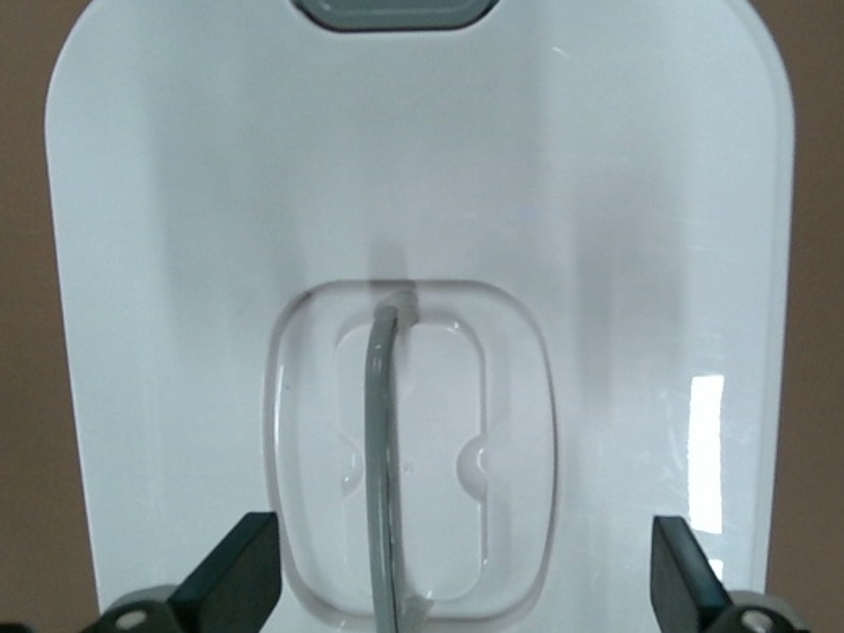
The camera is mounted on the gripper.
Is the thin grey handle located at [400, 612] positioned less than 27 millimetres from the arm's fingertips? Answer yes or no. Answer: no
